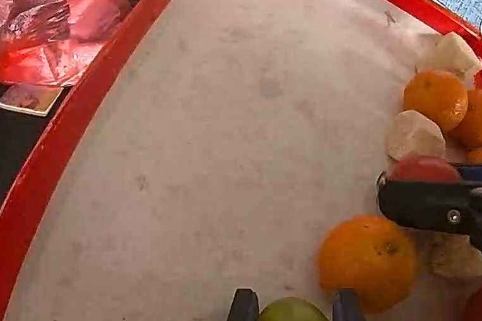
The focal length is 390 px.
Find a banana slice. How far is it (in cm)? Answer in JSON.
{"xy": [413, 132], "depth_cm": 17.5}
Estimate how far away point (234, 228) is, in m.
0.14
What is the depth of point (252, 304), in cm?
11.2
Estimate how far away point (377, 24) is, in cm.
24.4
